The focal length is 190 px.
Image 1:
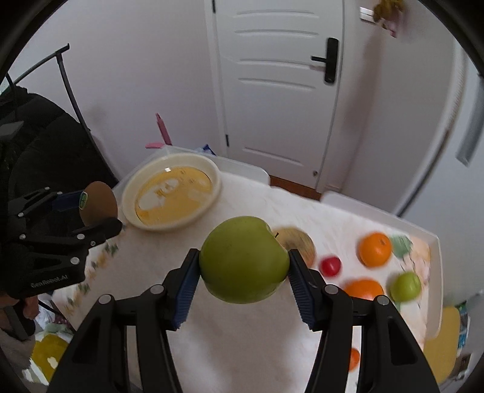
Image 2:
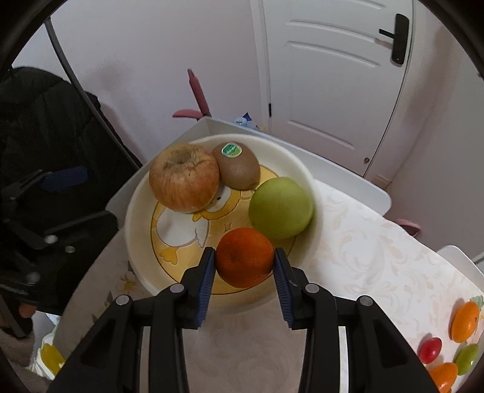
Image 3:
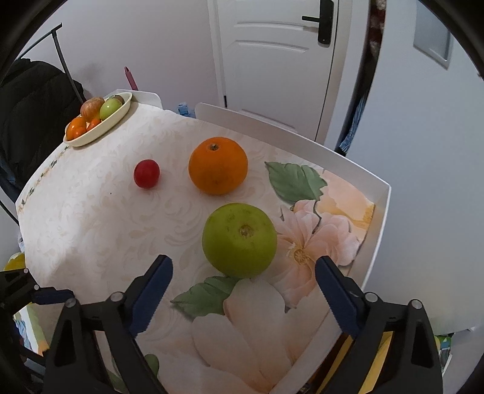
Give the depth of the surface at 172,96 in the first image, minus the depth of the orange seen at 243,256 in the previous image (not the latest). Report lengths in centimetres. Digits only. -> 73.9
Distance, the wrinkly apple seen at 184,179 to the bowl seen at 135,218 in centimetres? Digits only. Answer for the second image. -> 8.2
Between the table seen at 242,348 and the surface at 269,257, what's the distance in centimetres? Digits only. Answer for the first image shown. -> 17.1
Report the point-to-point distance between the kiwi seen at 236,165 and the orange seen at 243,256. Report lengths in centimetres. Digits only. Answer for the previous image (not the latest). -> 10.5
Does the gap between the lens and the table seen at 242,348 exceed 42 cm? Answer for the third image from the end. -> No.
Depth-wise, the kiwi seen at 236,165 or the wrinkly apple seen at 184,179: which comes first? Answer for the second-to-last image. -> wrinkly apple
